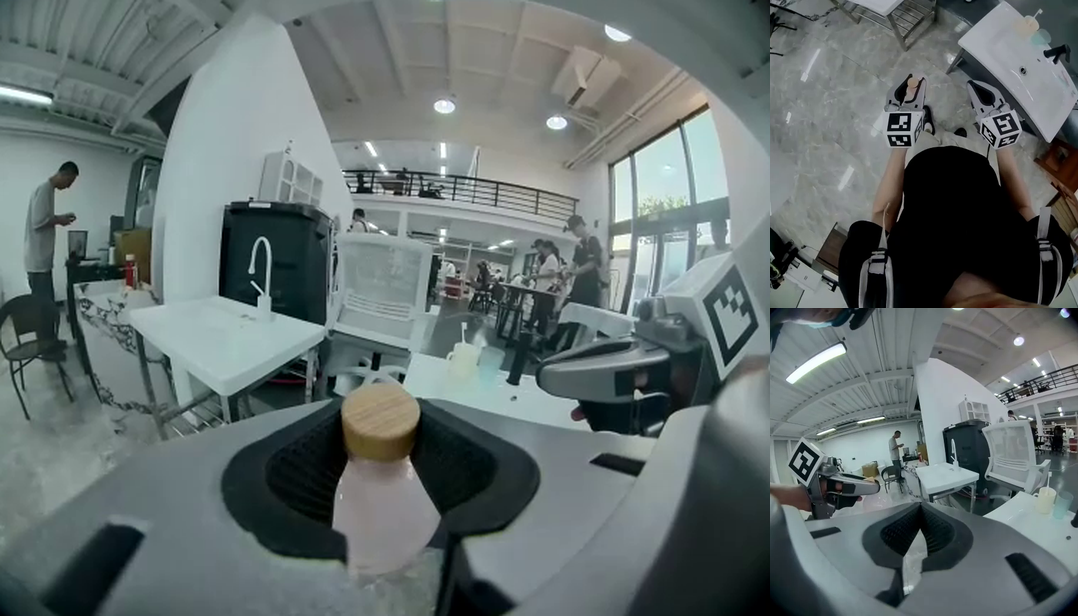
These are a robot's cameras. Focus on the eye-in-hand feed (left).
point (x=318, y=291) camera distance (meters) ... 1.3
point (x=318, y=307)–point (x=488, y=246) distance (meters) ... 5.5
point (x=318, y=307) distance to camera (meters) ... 1.3
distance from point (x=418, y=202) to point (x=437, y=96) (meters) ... 2.7
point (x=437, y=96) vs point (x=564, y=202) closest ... point (x=437, y=96)
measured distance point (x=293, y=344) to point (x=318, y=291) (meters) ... 0.6
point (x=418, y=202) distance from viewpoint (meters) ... 5.5
